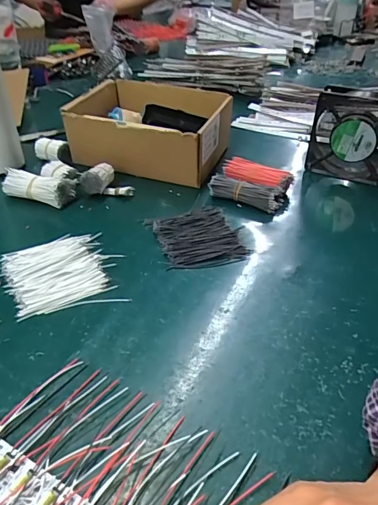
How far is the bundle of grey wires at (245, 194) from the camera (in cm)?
54.7
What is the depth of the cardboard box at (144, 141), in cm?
65.2
